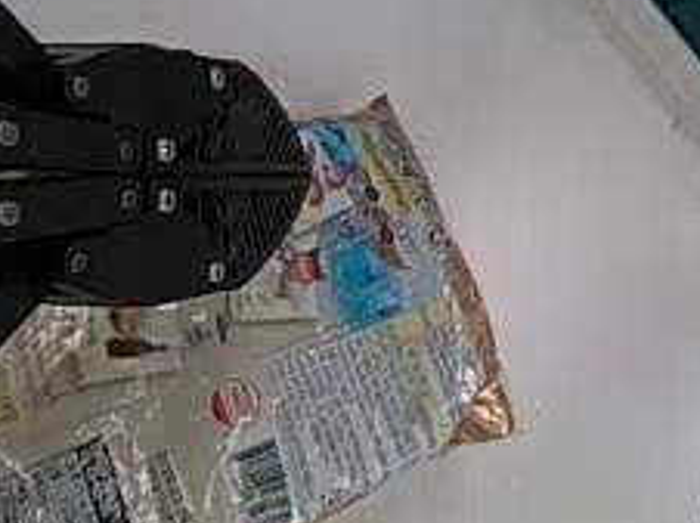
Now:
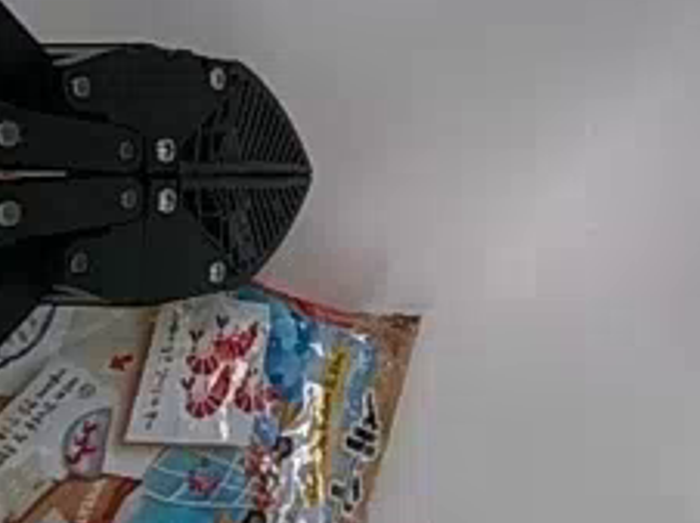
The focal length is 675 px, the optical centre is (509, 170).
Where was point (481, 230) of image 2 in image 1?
[479, 284]
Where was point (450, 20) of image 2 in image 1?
[428, 141]
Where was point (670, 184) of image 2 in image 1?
[595, 224]
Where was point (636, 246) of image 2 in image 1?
[583, 274]
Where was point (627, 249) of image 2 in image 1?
[577, 277]
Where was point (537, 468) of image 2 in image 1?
[556, 454]
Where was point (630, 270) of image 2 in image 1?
[583, 293]
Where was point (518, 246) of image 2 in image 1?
[506, 290]
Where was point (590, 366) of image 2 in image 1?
[573, 370]
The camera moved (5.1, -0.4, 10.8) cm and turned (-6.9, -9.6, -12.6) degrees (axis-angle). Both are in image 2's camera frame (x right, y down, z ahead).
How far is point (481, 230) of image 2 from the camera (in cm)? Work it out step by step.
Match in image 1: (479, 284)
Lens distortion: small
Without the rotation = (479, 284) rotated by (6.9, 9.6, 12.6) degrees = (576, 206)
Shift in x = 576 - 481 = 95 px
Pixels from centre = 576 - 509 = 67 px
Depth = (focal length * move right - pixels from centre * move ahead) / shift = (675 * 5.1 - 67 * 10.8) / 95 = (3442.5 - 723.6) / 95 = 2718.9 / 95 = 28.6 cm
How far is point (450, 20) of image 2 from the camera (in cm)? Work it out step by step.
Match in image 1: (428, 141)
Lens distortion: small
Without the rotation = (428, 141) rotated by (6.9, 9.6, 12.6) degrees = (558, 55)
Shift in x = 558 - 450 = 108 px
Pixels from centre = 558 - 509 = 49 px
Depth = (focal length * move right - pixels from centre * move ahead) / shift = (675 * 5.1 - 49 * 10.8) / 108 = (3442.5 - 529.2) / 108 = 2913.3 / 108 = 27.0 cm
